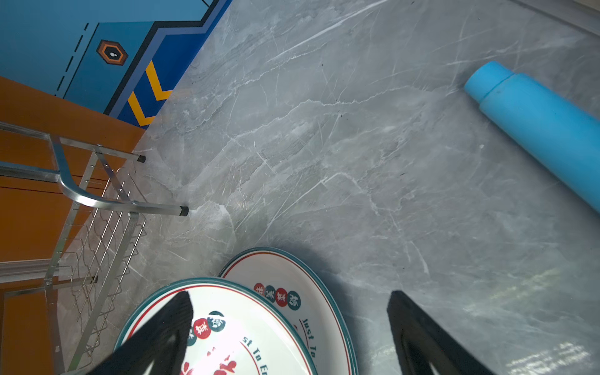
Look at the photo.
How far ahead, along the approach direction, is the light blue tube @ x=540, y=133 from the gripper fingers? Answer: It's 74 mm.
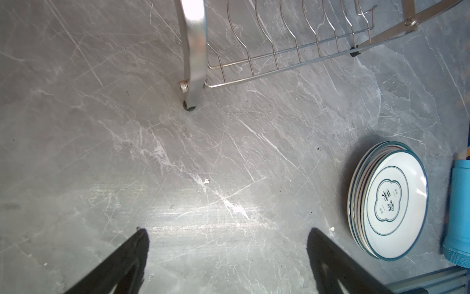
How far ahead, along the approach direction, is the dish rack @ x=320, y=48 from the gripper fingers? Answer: It's 249 mm.
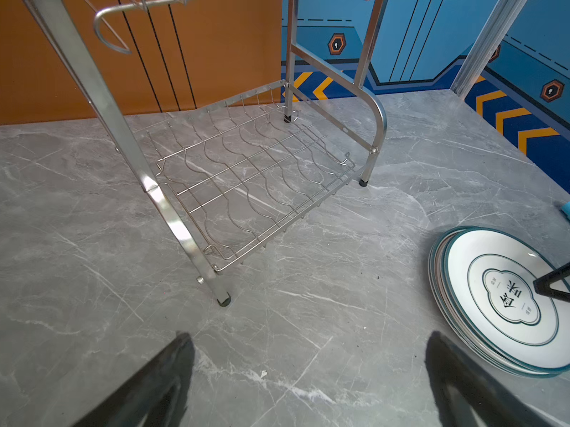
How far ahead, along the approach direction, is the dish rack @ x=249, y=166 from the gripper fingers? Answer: It's 383 mm.
